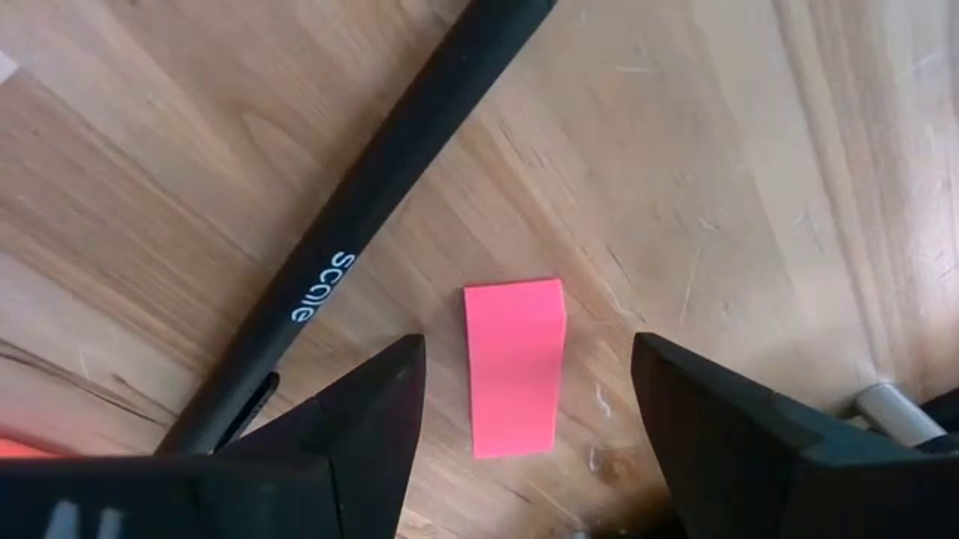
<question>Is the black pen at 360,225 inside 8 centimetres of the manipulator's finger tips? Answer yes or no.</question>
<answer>Yes.</answer>
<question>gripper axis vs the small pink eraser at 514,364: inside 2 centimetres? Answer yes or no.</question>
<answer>Yes.</answer>
